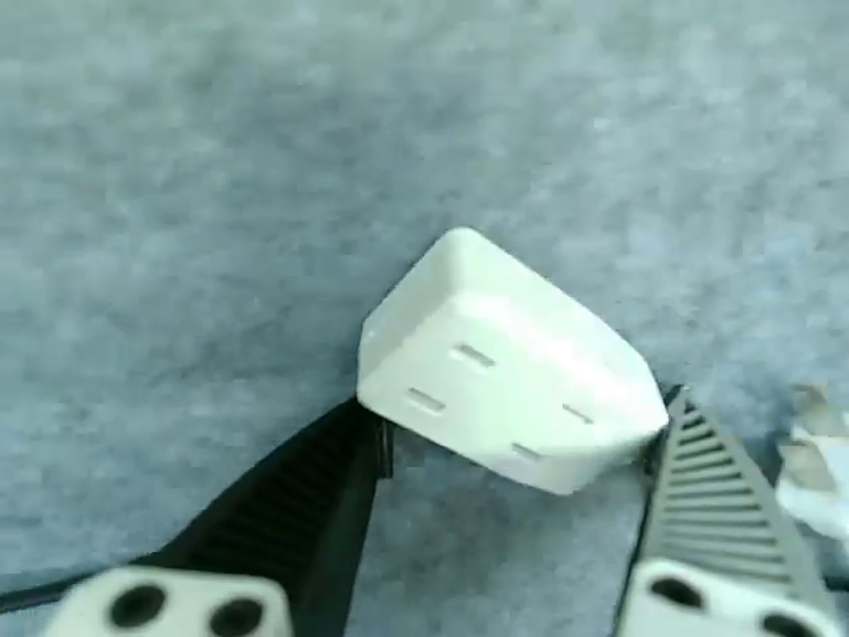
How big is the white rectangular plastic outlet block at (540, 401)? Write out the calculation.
True span ≈ 5.6 cm
Edge pixels: (387, 296), (626, 461)
Apparent span = √((626 − 387)² + (461 − 296)²) = 290 px
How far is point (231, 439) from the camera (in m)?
0.130
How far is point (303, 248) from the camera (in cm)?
10.7
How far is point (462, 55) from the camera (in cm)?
9.1
